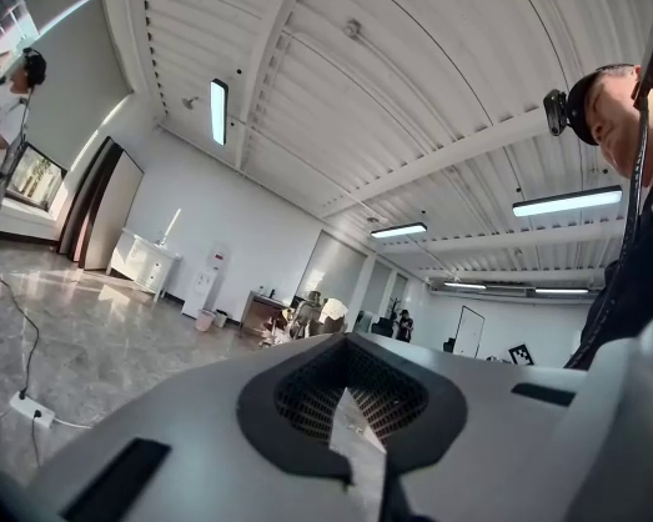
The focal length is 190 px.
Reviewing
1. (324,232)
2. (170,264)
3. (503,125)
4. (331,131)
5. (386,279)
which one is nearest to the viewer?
(503,125)

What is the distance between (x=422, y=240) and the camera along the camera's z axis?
3.798 m

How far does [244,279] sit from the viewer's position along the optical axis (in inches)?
142.57

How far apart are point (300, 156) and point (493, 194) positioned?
2.780 metres

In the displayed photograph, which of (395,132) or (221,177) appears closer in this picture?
(395,132)

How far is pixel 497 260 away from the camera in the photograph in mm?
3141

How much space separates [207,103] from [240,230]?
2.302 m

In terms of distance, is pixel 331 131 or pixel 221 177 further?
pixel 221 177

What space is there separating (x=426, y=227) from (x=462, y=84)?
199.9 centimetres

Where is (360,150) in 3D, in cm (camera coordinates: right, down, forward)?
(40.7, -137.9, 210.2)

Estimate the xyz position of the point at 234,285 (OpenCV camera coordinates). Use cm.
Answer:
(-179.0, 49.1, 353.6)

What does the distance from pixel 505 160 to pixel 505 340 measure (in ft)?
15.543

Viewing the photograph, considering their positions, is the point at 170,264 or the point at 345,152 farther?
the point at 170,264

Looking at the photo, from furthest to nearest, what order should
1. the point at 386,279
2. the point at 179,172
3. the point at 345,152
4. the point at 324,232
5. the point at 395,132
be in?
the point at 386,279 → the point at 324,232 → the point at 179,172 → the point at 345,152 → the point at 395,132

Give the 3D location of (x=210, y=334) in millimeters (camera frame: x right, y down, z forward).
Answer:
(-1763, 1130, 2618)

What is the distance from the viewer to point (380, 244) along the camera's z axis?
493.8cm

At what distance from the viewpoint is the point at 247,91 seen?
1.491 metres

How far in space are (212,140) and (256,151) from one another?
1051 mm

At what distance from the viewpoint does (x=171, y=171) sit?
2913mm

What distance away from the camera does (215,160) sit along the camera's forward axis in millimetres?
3287

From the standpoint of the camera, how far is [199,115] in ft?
7.691

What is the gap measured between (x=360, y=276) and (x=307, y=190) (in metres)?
2.672

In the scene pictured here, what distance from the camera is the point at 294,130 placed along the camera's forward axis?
84.79 inches
